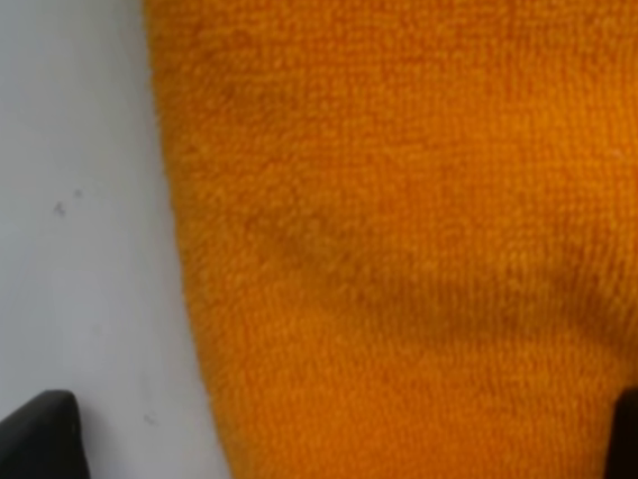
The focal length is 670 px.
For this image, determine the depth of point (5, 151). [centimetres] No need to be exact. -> 11 cm
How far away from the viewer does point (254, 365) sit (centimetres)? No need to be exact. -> 11 cm
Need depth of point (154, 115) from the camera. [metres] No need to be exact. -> 0.11 m
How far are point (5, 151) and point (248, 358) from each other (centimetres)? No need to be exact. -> 5 cm
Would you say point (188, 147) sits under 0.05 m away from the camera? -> nope
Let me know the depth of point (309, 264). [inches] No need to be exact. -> 4 in
